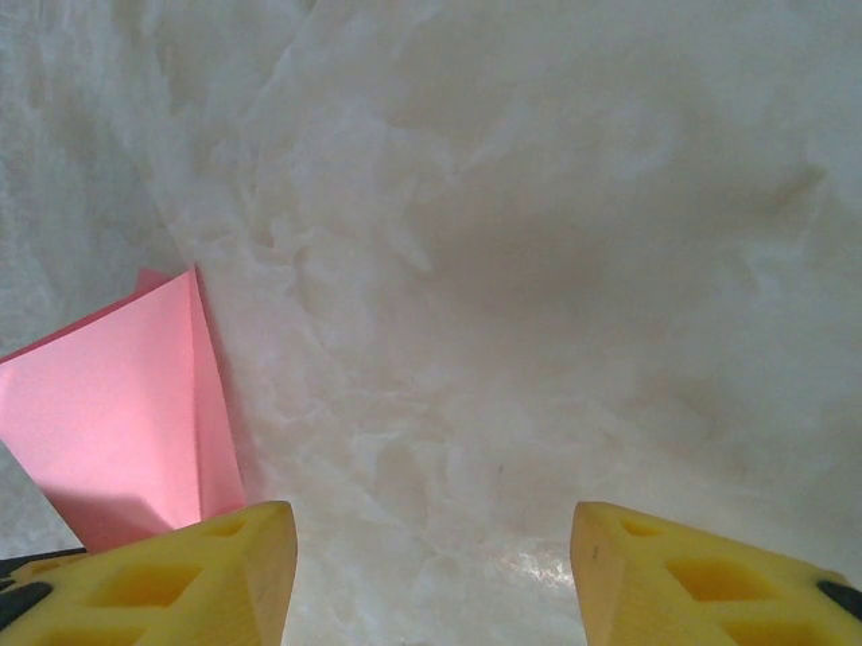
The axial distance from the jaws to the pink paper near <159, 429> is 0.105 meters.
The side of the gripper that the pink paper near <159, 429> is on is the left.
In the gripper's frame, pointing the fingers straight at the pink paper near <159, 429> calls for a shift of 0.109 meters left and 0.056 meters down.
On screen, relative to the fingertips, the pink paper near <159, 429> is higher.
